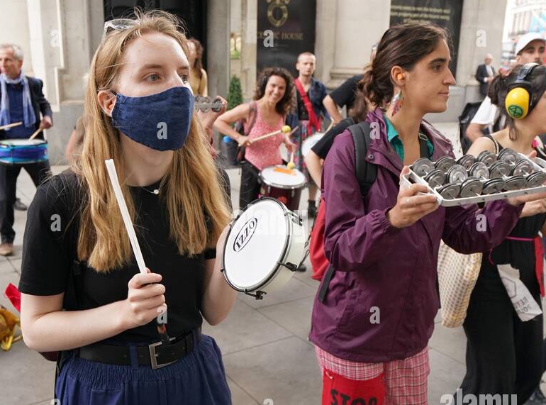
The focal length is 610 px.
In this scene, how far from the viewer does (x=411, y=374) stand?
2.43 m

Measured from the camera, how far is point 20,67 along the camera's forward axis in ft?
23.1

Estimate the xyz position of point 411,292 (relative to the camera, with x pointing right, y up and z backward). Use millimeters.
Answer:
(528, -345, -2308)

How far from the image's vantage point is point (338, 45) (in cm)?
1509

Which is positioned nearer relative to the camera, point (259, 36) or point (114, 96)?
point (114, 96)

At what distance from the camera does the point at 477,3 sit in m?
18.2

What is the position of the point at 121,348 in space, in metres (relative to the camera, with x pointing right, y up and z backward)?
(-0.43, -0.42, -1.72)

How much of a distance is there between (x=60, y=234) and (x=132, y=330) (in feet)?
1.12

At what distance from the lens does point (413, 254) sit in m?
2.27

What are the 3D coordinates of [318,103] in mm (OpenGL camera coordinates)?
(595, 1292, -8231)

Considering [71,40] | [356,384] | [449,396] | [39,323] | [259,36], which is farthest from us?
[259,36]

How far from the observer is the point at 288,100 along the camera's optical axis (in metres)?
6.37

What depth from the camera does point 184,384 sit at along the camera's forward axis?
1.77 m

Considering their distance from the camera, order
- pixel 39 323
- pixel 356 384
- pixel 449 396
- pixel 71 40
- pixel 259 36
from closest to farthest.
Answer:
1. pixel 39 323
2. pixel 356 384
3. pixel 449 396
4. pixel 71 40
5. pixel 259 36

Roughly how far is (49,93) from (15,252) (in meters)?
5.49

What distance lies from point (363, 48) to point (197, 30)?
4.00 meters

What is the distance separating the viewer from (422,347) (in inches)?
96.2

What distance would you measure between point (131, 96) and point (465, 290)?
1.92 metres

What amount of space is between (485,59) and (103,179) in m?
16.1

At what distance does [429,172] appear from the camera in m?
1.89

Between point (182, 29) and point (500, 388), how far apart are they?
2.20m

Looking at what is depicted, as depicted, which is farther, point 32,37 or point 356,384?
point 32,37

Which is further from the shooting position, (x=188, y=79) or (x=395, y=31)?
(x=395, y=31)
